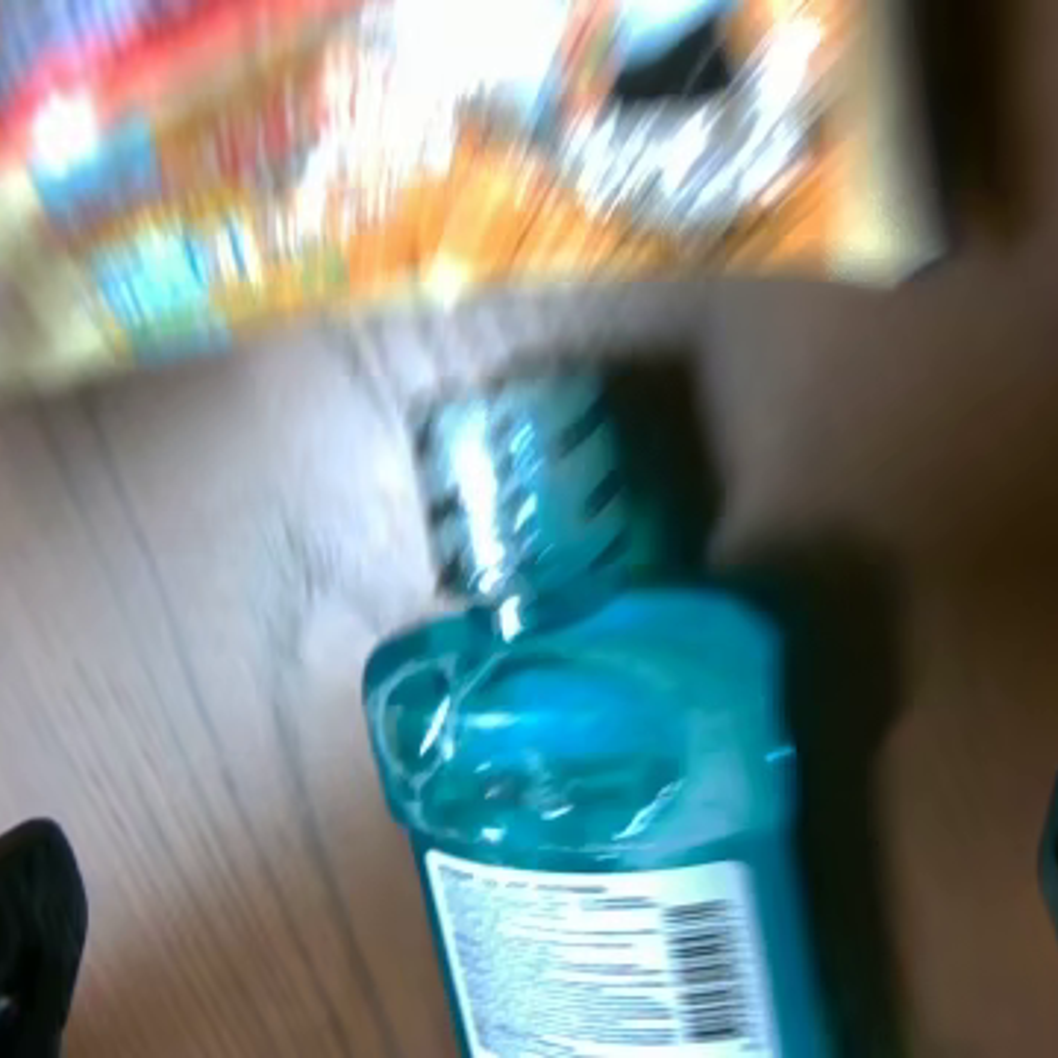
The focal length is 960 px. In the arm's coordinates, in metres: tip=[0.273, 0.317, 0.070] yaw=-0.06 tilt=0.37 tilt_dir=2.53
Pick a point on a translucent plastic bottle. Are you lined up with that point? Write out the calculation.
Translucent plastic bottle: at (574, 703)
Where the gripper would land: (641, 679)
Offset right in the picture ≈ -0.010 m
Offset up in the picture ≈ -0.005 m
Picture right, in the arm's axes = (cos(yaw), sin(yaw)) = (cos(-0.06), sin(-0.06)) = (0.998, -0.060)
Picture up, in the arm's axes = (-sin(yaw), cos(yaw)) = (0.060, 0.998)
Move = offset right * picture right + offset up * picture up = -0.010 * (0.998, -0.060) + (-0.005) * (0.060, 0.998) = (-0.010, -0.004) m
Target = tip + move = (0.273, 0.317) + (-0.010, -0.004) = (0.263, 0.313) m
Length of the move = sqrt((-0.010)^2 + (-0.004)^2) = 0.011 m
Lined up (within 0.02 m)? 0.011 < 0.02, so yes
